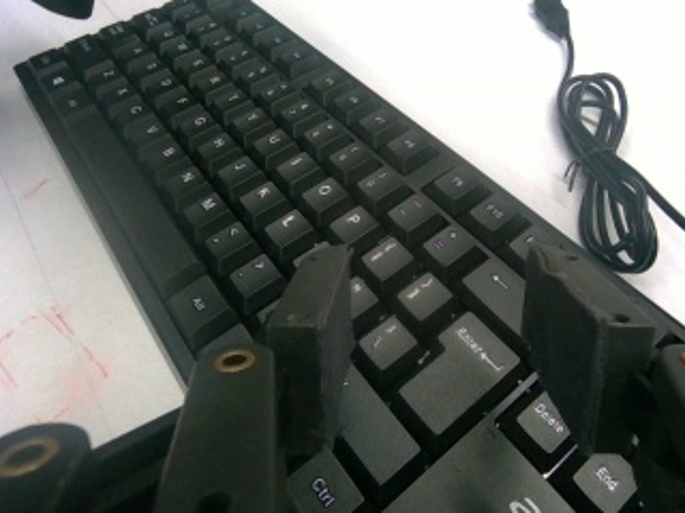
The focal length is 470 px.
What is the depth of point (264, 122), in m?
0.200
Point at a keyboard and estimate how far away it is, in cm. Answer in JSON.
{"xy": [245, 161], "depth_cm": 18.7}
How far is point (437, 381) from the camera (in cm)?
13.2
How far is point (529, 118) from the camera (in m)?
0.230
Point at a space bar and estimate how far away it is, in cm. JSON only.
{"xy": [172, 266], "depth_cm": 16.1}
